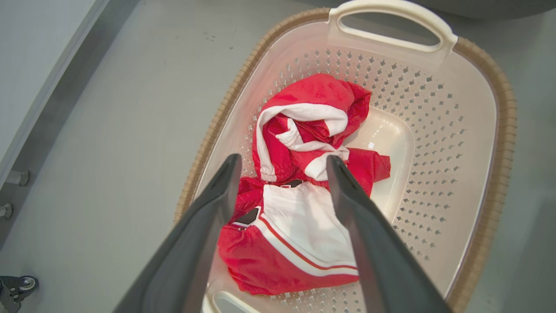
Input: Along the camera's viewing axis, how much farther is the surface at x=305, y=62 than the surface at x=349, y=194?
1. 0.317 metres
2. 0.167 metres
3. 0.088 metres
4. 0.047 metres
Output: 2. 0.167 metres
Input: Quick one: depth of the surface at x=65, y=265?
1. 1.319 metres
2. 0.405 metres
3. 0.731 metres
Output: 2. 0.405 metres
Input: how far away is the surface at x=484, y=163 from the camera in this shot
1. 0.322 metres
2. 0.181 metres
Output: 2. 0.181 metres
